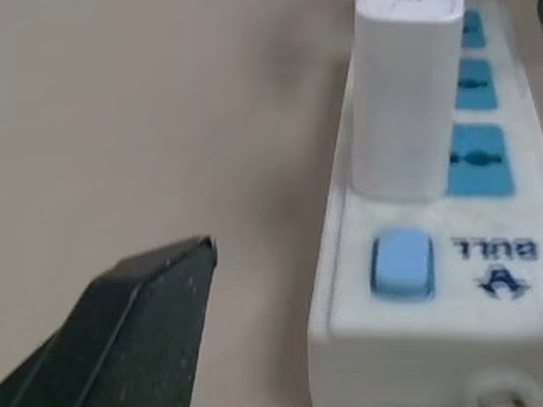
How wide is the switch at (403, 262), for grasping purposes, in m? I'd estimate 0.012 m.
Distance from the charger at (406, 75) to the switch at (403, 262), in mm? Just about 38 mm.
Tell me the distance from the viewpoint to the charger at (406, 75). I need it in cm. Its depth is about 13.5 cm.
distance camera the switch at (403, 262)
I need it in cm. Roughly 13.7 cm from the viewpoint.
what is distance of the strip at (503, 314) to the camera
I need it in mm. Roughly 131 mm.
